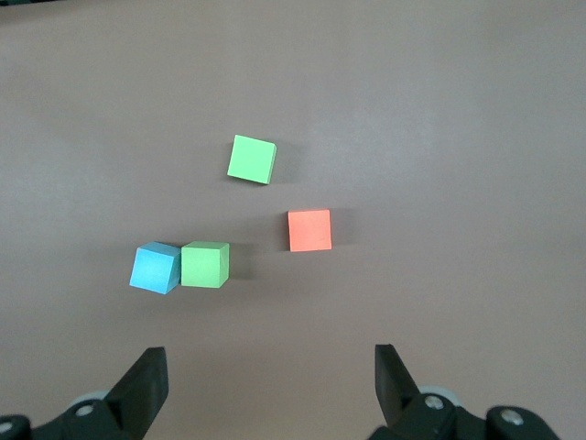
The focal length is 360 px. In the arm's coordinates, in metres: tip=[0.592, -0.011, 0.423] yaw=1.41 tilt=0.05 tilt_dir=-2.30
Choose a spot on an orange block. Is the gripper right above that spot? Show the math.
Orange block: at (309, 229)
Going straight down, the gripper lands at: (296, 239)
Gap right in the image ≈ 0.020 m
Gap up in the image ≈ 0.015 m
Image right, in the arm's axes = (cos(yaw), sin(yaw)) = (cos(1.41), sin(1.41)) = (0.160, 0.987)
Image up, in the arm's axes = (-sin(yaw), cos(yaw)) = (-0.987, 0.160)
Move = gap right × image right + gap up × image up = 0.020 × (0.160, 0.987) + 0.015 × (-0.987, 0.160) = (-0.012, 0.022) m
Target = tip + move = (0.592, -0.011) + (-0.012, 0.022) = (0.580, 0.011) m
Length of the move = √((-0.012)² + 0.022²) = 0.025 m
Lined up (within 0.02 m)? 0.025 ≥ 0.02, so no
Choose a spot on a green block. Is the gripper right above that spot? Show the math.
Green block: at (204, 258)
Going straight down, the gripper lands at: (296, 239)
Gap right in the image ≈ -0.138 m
Gap up in the image ≈ -0.028 m
Image right, in the arm's axes = (cos(yaw), sin(yaw)) = (cos(1.41), sin(1.41)) = (0.160, 0.987)
Image up, in the arm's axes = (-sin(yaw), cos(yaw)) = (-0.987, 0.160)
Move = gap right × image right + gap up × image up = -0.138 × (0.160, 0.987) + (-0.028) × (-0.987, 0.160) = (0.006, -0.141) m
Target = tip + move = (0.592, -0.011) + (0.006, -0.141) = (0.598, -0.152) m
Length of the move = √(0.006² + (-0.141)²) = 0.141 m
Lined up (within 0.02 m)? 0.141 ≥ 0.02, so no
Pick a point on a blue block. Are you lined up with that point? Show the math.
Blue block: at (157, 260)
Going straight down, the gripper lands at: (296, 239)
Gap right in the image ≈ -0.211 m
Gap up in the image ≈ -0.031 m
Image right, in the arm's axes = (cos(yaw), sin(yaw)) = (cos(1.41), sin(1.41)) = (0.160, 0.987)
Image up, in the arm's axes = (-sin(yaw), cos(yaw)) = (-0.987, 0.160)
Move = gap right × image right + gap up × image up = -0.211 × (0.160, 0.987) + (-0.031) × (-0.987, 0.160) = (-0.003, -0.213) m
Target = tip + move = (0.592, -0.011) + (-0.003, -0.213) = (0.589, -0.224) m
Length of the move = √((-0.003)² + (-0.213)²) = 0.213 m
Lined up (within 0.02 m)? 0.213 ≥ 0.02, so no
